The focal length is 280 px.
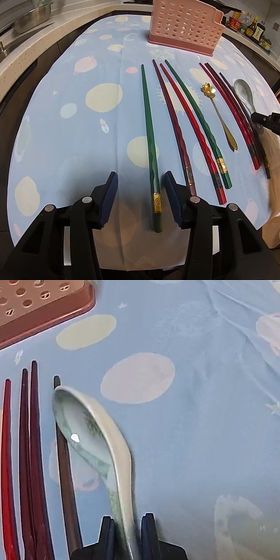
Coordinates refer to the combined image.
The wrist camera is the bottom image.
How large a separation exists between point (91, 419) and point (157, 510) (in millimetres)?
61

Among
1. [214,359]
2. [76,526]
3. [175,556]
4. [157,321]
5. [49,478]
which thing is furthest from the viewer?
[157,321]

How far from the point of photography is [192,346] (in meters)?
0.183

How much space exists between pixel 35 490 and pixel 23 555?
0.038m

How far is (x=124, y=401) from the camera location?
0.168 m

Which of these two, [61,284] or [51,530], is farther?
[61,284]

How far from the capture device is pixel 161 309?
22.0 cm

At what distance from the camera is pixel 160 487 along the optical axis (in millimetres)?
130

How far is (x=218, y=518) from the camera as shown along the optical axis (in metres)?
0.114

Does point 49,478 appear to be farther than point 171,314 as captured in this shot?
No

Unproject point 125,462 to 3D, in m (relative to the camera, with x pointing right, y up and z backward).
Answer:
(-0.007, -0.021, -0.139)

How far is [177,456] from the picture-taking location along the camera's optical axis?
0.452ft

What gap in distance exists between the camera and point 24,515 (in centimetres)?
13.5

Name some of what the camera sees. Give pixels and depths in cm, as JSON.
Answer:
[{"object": "white ceramic spoon", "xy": [101, 443], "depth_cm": 14.5}]

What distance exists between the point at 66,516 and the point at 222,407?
0.102 meters

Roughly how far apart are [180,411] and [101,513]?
6.9 centimetres

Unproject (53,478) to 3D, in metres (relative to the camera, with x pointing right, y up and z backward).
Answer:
(-0.049, -0.032, -0.147)

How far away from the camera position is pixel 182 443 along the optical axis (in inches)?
5.56
